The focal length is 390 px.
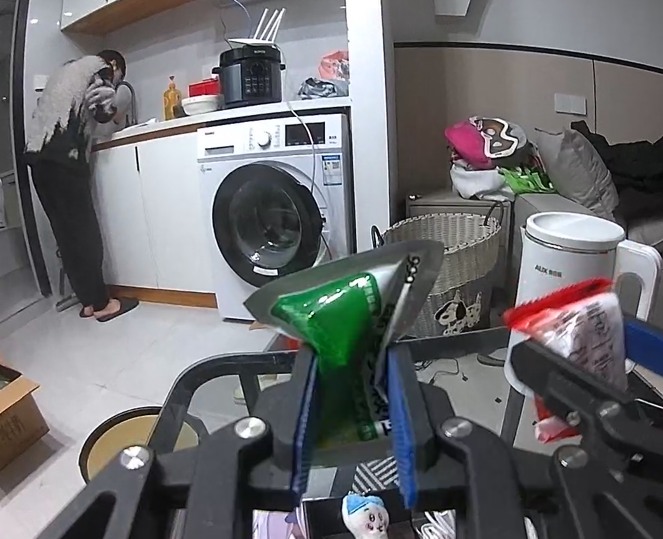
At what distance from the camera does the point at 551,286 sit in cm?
38.7

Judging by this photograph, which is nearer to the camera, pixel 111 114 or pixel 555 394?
pixel 555 394

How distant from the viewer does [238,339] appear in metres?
1.501

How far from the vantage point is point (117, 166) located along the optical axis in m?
1.627

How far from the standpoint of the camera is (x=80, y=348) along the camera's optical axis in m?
1.426

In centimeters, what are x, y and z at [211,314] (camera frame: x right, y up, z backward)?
(-55.6, -21.1, -171.4)

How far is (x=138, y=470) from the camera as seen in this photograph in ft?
0.215

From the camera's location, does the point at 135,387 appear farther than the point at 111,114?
No

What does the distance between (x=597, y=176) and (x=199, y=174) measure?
1484 mm

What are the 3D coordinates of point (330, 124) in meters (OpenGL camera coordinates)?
(-0.006, 0.505, -1.280)

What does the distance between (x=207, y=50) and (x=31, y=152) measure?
1099 millimetres

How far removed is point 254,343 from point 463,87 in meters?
1.489

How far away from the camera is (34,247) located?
1733 mm

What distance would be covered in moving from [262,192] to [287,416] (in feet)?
4.488

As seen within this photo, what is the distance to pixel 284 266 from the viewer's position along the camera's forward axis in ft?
4.593

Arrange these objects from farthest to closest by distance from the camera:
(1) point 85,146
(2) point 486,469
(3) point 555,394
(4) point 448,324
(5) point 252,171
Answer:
(1) point 85,146 → (5) point 252,171 → (4) point 448,324 → (3) point 555,394 → (2) point 486,469

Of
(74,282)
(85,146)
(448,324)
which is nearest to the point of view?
(448,324)

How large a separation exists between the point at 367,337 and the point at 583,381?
73 mm

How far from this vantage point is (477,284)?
1.190m

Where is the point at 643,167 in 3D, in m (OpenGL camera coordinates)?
(1.143, 0.366, -1.033)

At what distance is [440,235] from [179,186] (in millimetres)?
1127

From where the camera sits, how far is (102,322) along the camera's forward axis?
65.04 inches

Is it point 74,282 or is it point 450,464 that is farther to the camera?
point 74,282
